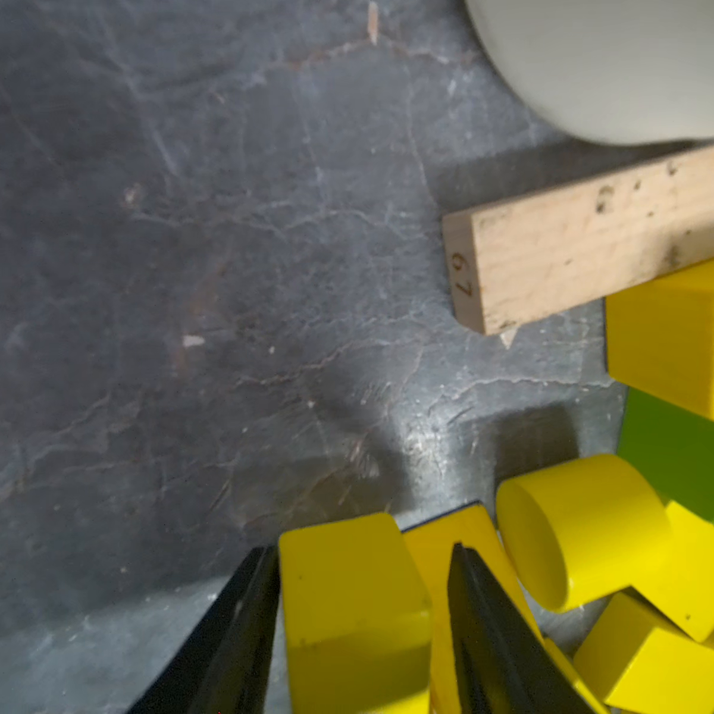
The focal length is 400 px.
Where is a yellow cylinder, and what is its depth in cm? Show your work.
Pixel: (582, 516)
Edges: (509, 556), (659, 498)
Size in the image = √((659 − 509)² + (556 − 498)²) = 161 px
Actual size ≈ 3.9 cm
Depth = focal length × actual size ÷ size in the image = 400 × 3.9 ÷ 161 = 9.7 cm
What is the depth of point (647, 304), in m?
0.096
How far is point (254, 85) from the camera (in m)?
0.075
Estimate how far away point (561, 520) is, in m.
0.095
